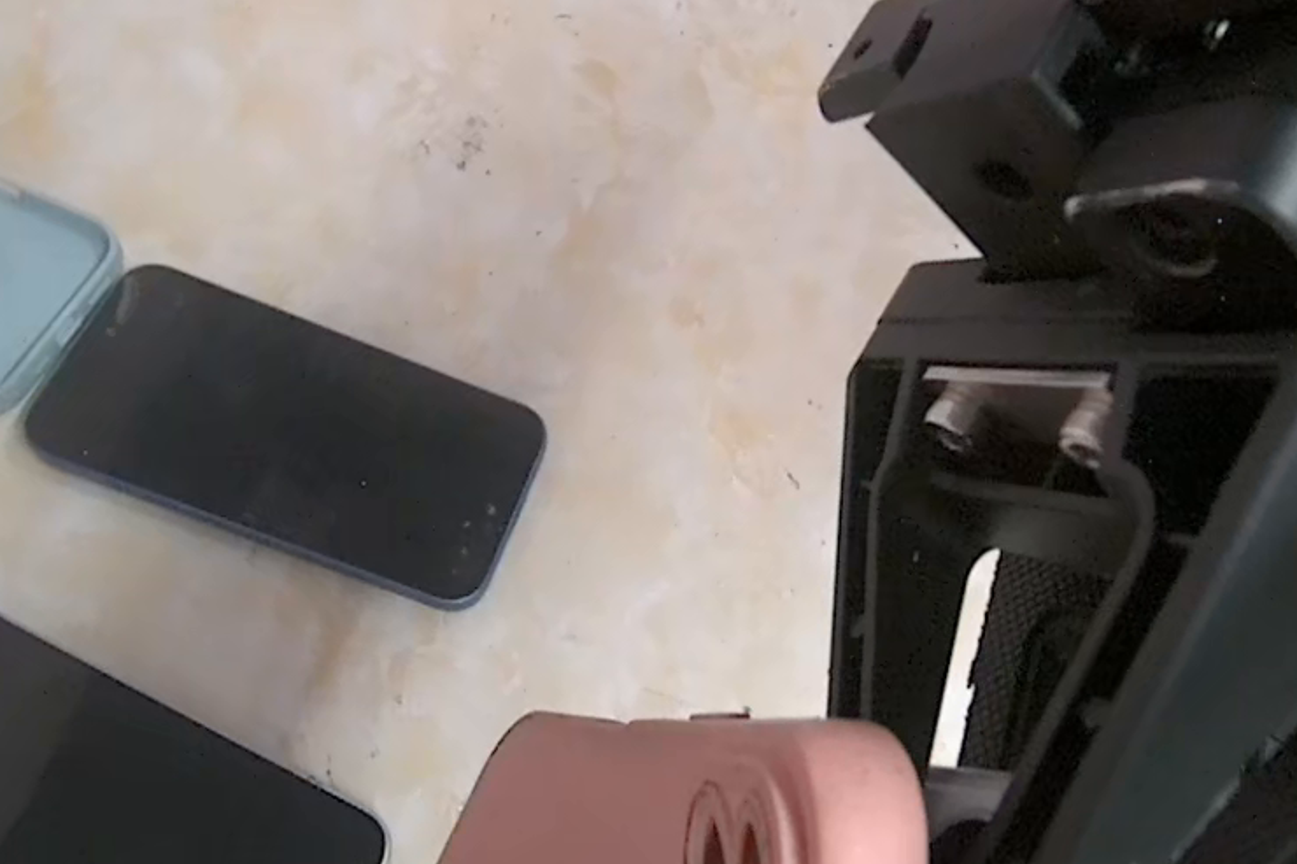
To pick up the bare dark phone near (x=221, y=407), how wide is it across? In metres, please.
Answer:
My estimate is 0.070 metres.
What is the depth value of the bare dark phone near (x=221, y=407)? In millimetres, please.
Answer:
About 376 millimetres.
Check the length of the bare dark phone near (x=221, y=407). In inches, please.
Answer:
I make the bare dark phone near (x=221, y=407) about 5.9 inches.
